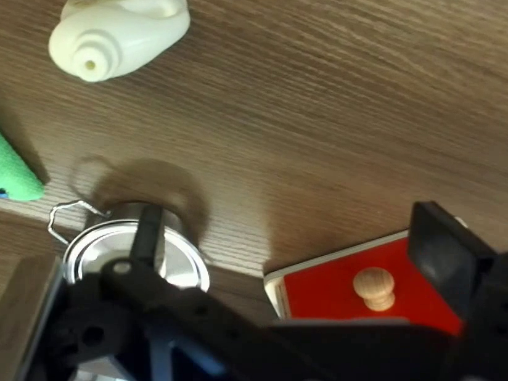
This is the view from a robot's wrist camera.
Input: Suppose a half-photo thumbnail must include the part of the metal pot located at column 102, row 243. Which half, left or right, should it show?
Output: Left
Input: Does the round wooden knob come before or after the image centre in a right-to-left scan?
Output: Before
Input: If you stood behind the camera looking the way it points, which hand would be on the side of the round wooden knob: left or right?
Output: Right
